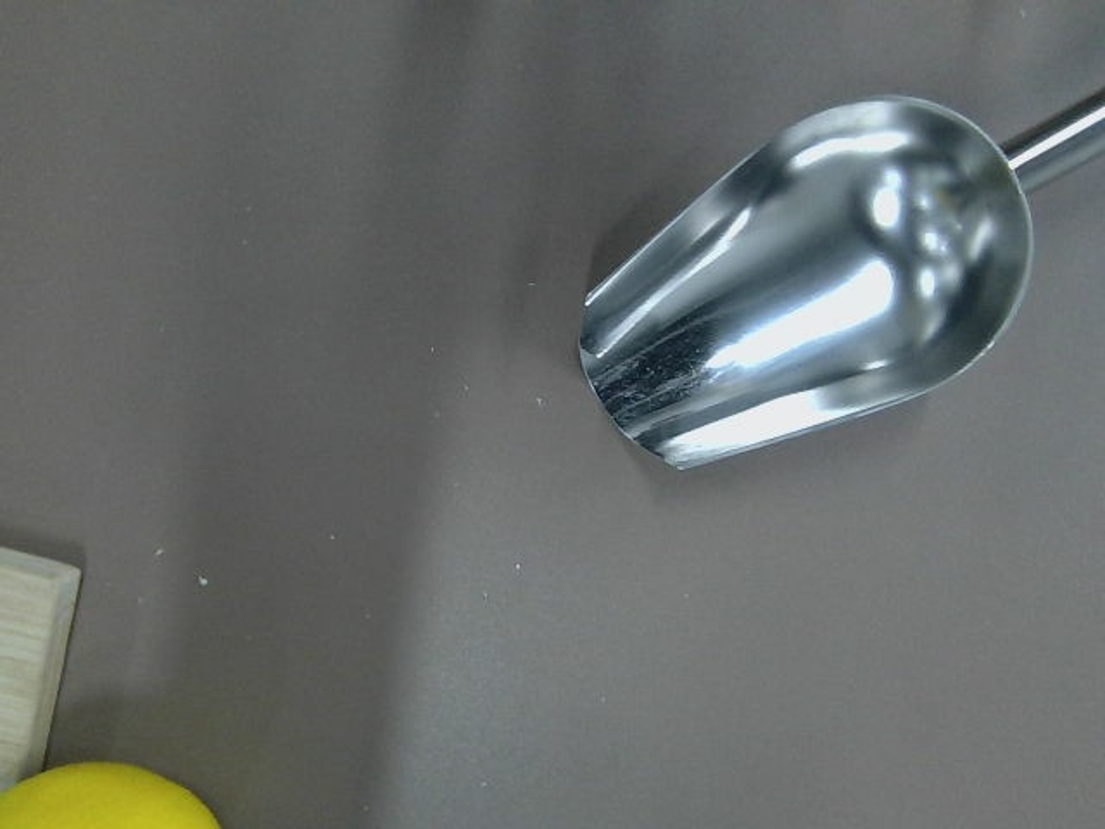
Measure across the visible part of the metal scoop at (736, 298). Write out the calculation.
Real size ~ 15.4 cm
Opposite edges: (580, 351), (1025, 202)
Size in pixels = sqrt((1025 - 580)**2 + (351 - 202)**2) = 469 px
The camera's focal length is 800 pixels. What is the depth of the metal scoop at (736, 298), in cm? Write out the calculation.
Depth = focal length * real size / size in pixels = 800 * 15.4 / 469 = 26.3 cm
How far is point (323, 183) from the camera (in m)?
0.289
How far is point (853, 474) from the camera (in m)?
0.300
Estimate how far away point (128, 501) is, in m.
0.298
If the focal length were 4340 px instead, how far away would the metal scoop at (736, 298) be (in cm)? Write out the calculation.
Depth = focal length * real size / size in pixels = 4340 * 15.4 / 469 = 142.5 cm
